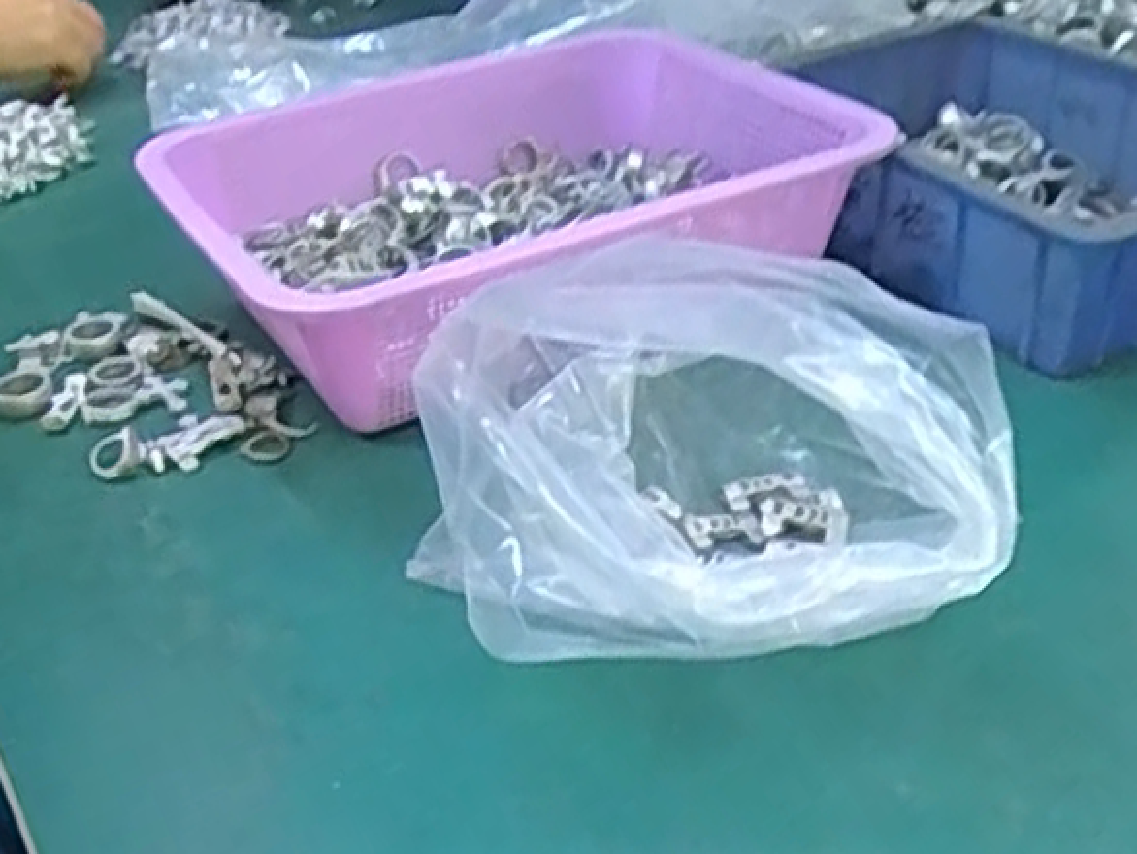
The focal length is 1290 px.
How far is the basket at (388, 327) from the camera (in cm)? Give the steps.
Opposite edges: (230, 290), (900, 129)
Actual span ≈ 33.5 cm
Span in the image = √((900 − 230)² + (290 − 129)²) = 689 px
Distance from the camera = focal length × actual span ÷ span in the image = 1290 × 33.5 ÷ 689 = 62.7 cm
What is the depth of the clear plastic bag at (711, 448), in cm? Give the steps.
Opposite edges: (427, 448), (1013, 448)
Actual span ≈ 18.9 cm
Span in the image = 1013 − 427 = 586 px
Distance from the camera = focal length × actual span ÷ span in the image = 1290 × 18.9 ÷ 586 = 41.6 cm
